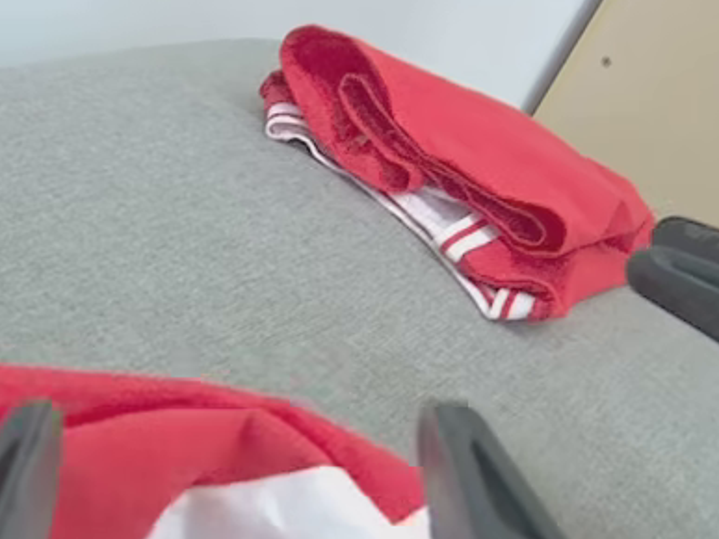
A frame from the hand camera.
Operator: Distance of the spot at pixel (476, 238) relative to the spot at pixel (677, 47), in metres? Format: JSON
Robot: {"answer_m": 0.80}
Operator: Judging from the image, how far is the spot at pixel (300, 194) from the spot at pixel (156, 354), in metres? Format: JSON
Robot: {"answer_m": 0.14}
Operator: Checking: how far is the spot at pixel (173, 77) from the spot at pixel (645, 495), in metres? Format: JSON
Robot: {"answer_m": 0.28}
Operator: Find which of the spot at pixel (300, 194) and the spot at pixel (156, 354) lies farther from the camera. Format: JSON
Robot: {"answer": "spot at pixel (300, 194)"}
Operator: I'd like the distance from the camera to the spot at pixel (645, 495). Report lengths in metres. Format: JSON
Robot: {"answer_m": 0.31}
